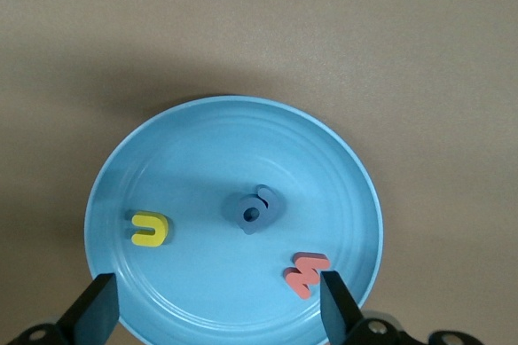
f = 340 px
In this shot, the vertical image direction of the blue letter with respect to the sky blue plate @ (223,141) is down.
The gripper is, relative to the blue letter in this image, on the left.
